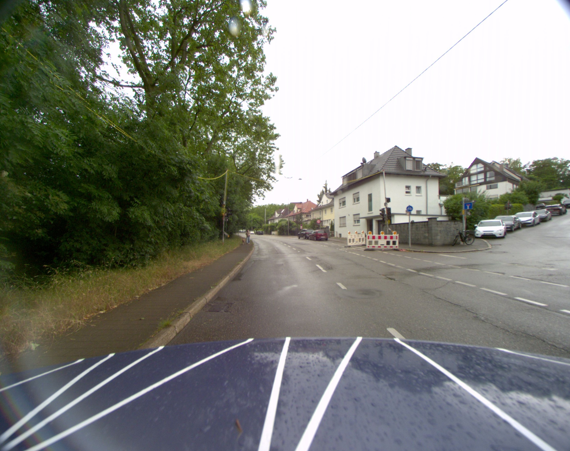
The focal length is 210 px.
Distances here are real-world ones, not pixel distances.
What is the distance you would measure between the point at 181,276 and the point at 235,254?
255 inches

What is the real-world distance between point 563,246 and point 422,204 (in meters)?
13.3

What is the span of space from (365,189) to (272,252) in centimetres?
1695

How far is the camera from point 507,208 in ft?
82.3

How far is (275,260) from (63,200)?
8506 mm

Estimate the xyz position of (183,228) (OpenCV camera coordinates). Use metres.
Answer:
(-5.20, 0.19, 10.96)

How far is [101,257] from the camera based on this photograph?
585 cm

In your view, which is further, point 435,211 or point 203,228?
point 435,211

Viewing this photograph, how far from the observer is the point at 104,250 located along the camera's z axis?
6.11m

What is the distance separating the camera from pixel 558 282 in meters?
5.57

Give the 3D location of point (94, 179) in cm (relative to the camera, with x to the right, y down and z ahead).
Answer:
(-427, -103, 486)

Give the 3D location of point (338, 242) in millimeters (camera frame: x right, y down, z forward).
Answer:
(6159, 1991, 24001)

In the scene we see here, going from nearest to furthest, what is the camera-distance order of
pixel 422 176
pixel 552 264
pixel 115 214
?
pixel 115 214
pixel 552 264
pixel 422 176

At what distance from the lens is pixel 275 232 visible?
72.6m

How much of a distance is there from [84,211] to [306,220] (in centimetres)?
5920

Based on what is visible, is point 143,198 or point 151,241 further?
point 151,241

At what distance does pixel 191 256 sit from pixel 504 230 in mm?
22904

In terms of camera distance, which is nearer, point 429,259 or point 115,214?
point 115,214

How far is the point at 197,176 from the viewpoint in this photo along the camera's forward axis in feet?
19.2

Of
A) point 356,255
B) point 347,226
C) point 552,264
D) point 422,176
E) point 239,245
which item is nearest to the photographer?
point 552,264

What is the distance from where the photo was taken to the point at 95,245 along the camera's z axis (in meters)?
6.11

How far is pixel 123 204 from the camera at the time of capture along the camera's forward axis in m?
6.62

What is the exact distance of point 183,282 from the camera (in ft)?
21.4
